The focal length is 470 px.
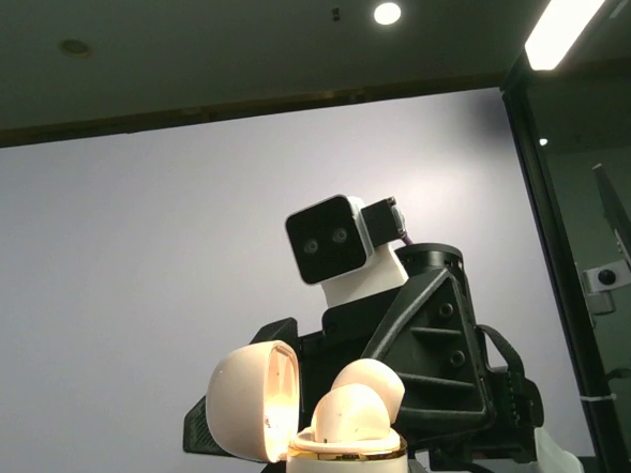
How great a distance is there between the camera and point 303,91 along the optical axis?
279.1cm

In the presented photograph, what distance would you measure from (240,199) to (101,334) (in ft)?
0.919

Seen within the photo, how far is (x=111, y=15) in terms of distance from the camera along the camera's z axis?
2.026 meters

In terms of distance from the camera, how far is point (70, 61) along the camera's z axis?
2.241 meters

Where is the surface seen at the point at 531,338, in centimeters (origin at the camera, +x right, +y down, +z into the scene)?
(31.6, 14.9, 66.0)

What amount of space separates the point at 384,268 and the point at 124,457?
0.564 m

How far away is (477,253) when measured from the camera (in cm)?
69.9

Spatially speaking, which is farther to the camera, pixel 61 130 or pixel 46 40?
pixel 61 130

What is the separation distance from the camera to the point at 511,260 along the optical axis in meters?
0.693

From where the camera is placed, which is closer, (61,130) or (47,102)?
(47,102)

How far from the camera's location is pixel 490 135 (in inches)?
29.68

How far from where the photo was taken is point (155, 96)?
261.0 cm

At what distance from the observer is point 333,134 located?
768 millimetres

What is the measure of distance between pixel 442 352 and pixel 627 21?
10.705 feet

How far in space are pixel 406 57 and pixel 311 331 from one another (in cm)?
234.5

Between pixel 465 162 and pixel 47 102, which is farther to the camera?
pixel 47 102

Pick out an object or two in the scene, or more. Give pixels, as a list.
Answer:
- case [347, 462]

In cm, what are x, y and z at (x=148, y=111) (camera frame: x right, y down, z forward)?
(-95.3, -71.6, 272.4)
